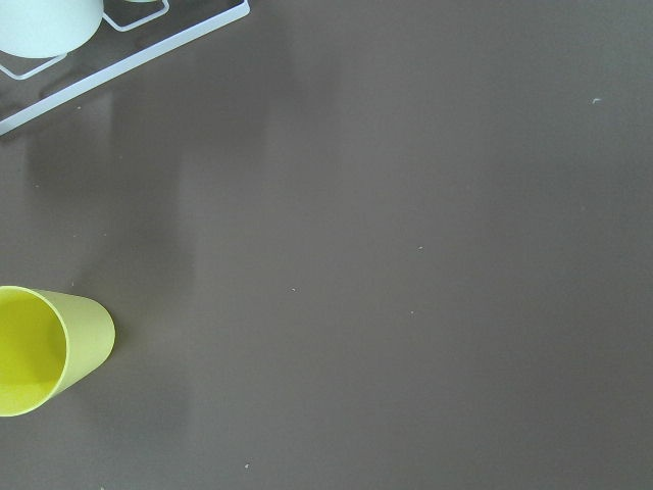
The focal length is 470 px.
The yellow cup at <45, 346> and the surface at <531, 235> sit about 0.37m from each other.
The surface at <395, 33> sits 0.37m from the camera.
From the viewpoint of this photo, the yellow cup at <45, 346> is 0.35m away.
Measured from the camera, the farther of the surface at <7, 413> and the surface at <531, 235> is the surface at <531, 235>.
The surface at <54, 156> sits 0.37m from the camera.
